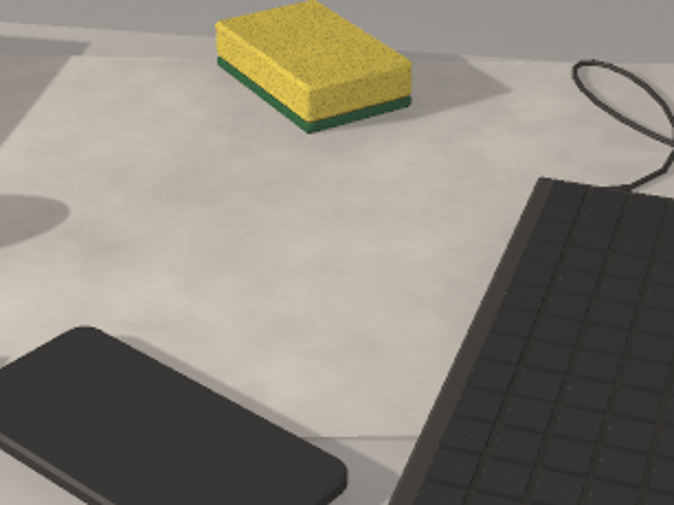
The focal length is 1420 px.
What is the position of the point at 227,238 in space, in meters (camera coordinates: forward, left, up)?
(0.662, 0.050, 0.006)

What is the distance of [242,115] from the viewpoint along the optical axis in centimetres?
77.0

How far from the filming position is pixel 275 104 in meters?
0.77

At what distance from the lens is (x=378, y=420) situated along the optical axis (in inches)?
21.51

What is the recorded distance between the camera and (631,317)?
1.888ft

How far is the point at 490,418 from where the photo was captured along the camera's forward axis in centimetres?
52.0

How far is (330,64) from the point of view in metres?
0.76

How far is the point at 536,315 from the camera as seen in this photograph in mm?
581

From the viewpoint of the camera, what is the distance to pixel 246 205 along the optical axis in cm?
68.8

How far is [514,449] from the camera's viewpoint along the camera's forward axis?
1.656 ft
